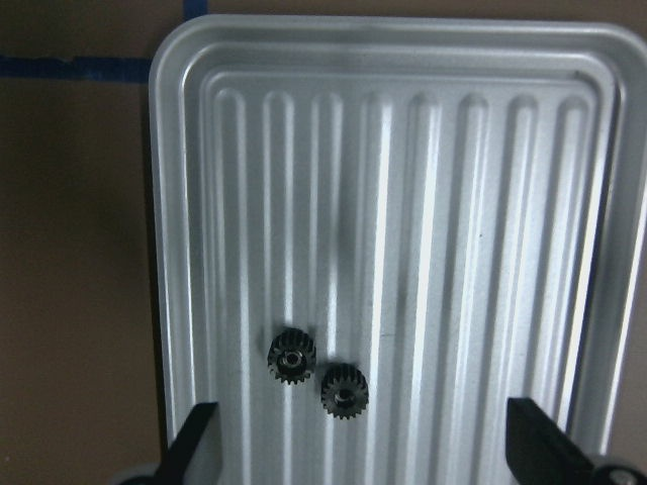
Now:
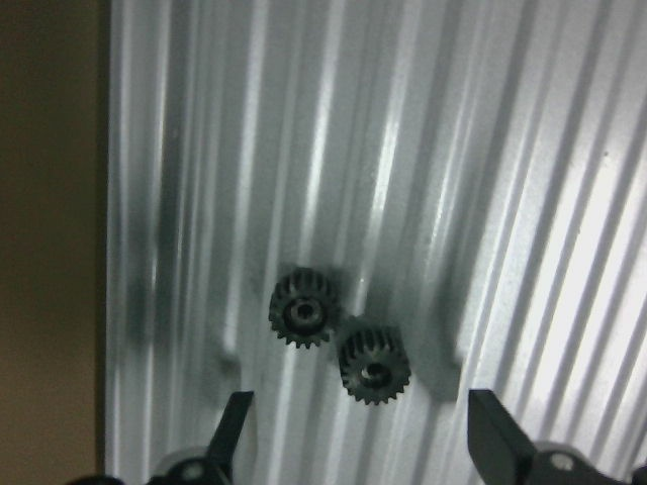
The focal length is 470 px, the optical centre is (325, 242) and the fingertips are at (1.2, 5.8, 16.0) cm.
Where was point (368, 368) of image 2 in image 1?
[339, 393]
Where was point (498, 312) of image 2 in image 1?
[428, 347]
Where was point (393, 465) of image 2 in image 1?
[372, 462]
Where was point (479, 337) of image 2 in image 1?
[417, 365]
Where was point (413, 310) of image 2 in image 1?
[368, 350]
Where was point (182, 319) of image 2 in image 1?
[212, 370]
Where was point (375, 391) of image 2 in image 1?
[345, 409]
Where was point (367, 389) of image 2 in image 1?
[340, 408]
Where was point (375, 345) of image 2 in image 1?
[341, 377]
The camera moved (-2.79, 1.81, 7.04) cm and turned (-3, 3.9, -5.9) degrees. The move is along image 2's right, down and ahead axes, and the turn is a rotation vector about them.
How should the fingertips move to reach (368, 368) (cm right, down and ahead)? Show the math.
In image 1: (339, 393)
Lens distortion: small
Corrected for the turn = (339, 393) rotated by (3, -3.9, 5.9) degrees = (293, 365)
Disparity in x = 293 - 368 = -75 px
Pixels from centre = 293 - 325 = -32 px
Depth = (focal length * move right - pixels from centre * move ahead) / disparity = (470 * (-2.79) - (-32) * 7.04) / (-75) = (-1311.3 - (-225.28)) / (-75) = -1086.02 / (-75) = 14.5 cm
Right of the camera = (x - centre x) * depth / focal length = (368 - 325) * 14.5 / 470 = 1.3 cm
Down from the camera = (y - centre y) * depth / focal length = (368 - 242) * 14.5 / 470 = 3.9 cm
Offset = (right, down, depth) - fingertips = (1.3, 3.9, 14.5) - (1.2, 5.8, 16.0) = (0.1, -1.9, -1.5) cm
Between the fingers? no
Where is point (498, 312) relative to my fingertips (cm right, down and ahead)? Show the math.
In image 1: (428, 347)
Lens distortion: small
Corrected for the turn = (428, 347) rotated by (3, -3.9, 5.9) degrees = (384, 329)
Disparity in x = 384 - 498 = -114 px
Pixels from centre = 384 - 325 = 59 px
Depth = (focal length * move right - pixels from centre * move ahead) / disparity = (470 * (-2.79) - 59 * 7.04) / (-114) = (-1311.3 - 415.36) / (-114) = -1726.66 / (-114) = 15.1 cm
Right of the camera = (x - centre x) * depth / focal length = (498 - 325) * 15.1 / 470 = 5.6 cm
Down from the camera = (y - centre y) * depth / focal length = (312 - 242) * 15.1 / 470 = 2.2 cm
Offset = (right, down, depth) - fingertips = (5.6, 2.2, 15.1) - (1.2, 5.8, 16.0) = (4.4, -3.6, -0.9) cm
Between the fingers? no
